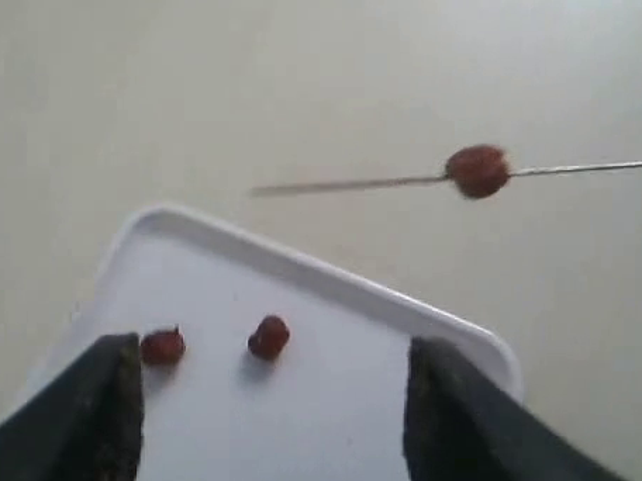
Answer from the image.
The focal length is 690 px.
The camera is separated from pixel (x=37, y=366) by 16.5 inches.
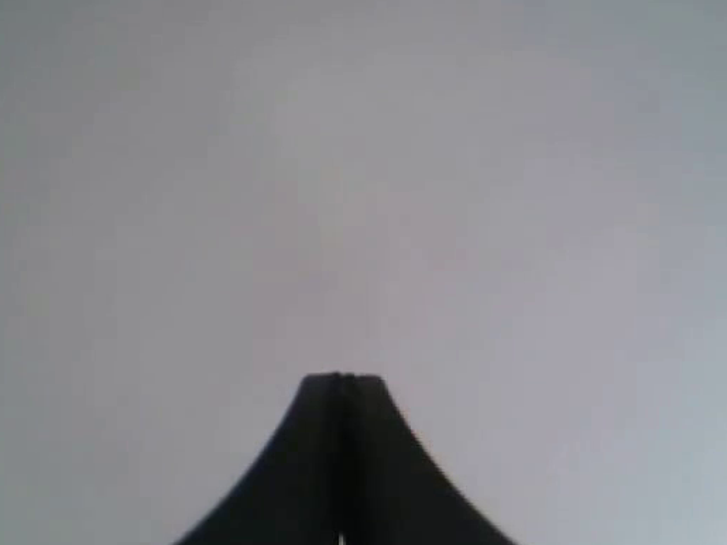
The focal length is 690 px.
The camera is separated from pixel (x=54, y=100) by 19.8 inches.
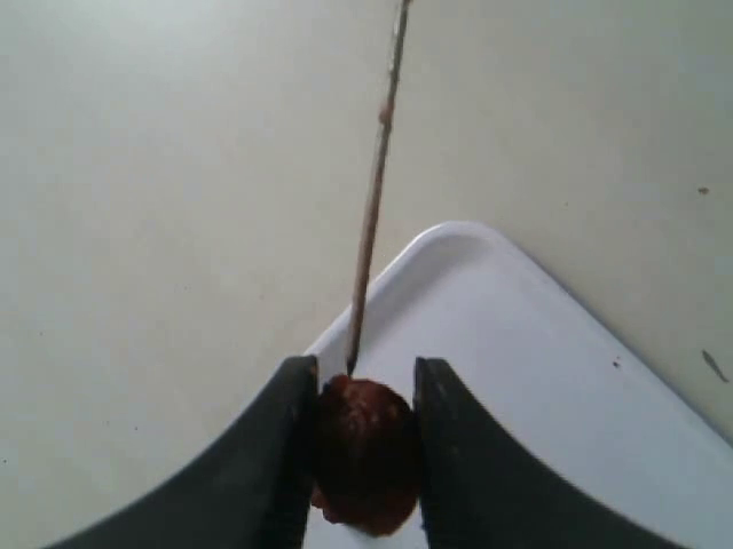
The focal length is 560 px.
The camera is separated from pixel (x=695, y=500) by 8.7 inches.
